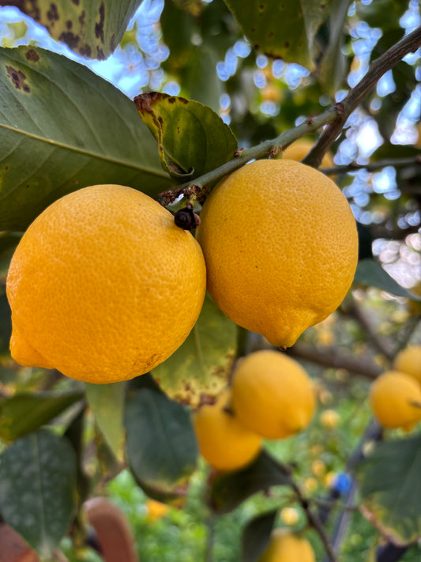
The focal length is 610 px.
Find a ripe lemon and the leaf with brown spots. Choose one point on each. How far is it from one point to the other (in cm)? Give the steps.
Ripe lemon: pixel (103, 286), depth ~ 20.5 cm
Leaf with brown spots: pixel (186, 134), depth ~ 23.9 cm
Difference in the image plane ~ 6.5 cm
Depth difference = 23.9 - 20.5 = 3.4 cm
Total distance = sqrt(difference in the image plane**2 + depth difference**2) = sqrt(6.5**2 + 3.4**2) = 7.3 cm
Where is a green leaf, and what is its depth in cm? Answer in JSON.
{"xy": [201, 359], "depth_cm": 31.7}
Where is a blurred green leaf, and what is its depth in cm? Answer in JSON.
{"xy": [159, 444], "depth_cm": 41.4}
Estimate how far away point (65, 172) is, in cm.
24.6
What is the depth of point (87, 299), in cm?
20.5
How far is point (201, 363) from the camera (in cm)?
31.8
